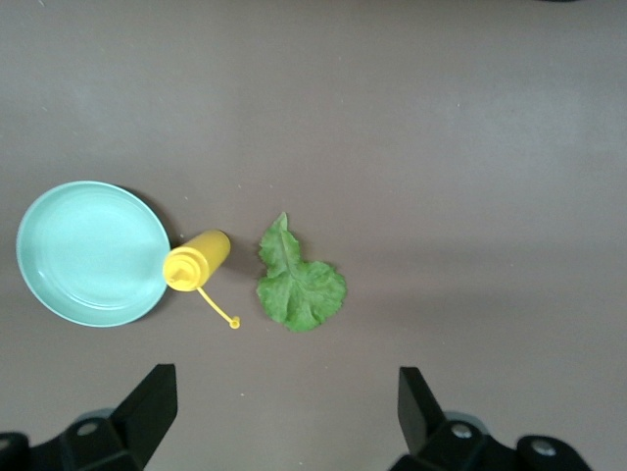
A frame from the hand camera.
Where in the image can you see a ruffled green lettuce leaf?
x=299, y=285
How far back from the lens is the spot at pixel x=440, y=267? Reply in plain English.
Looking through the camera, the spot at pixel x=440, y=267 is about 54.8 centimetres away.
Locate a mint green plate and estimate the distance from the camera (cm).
x=87, y=249, 51.7 centimetres
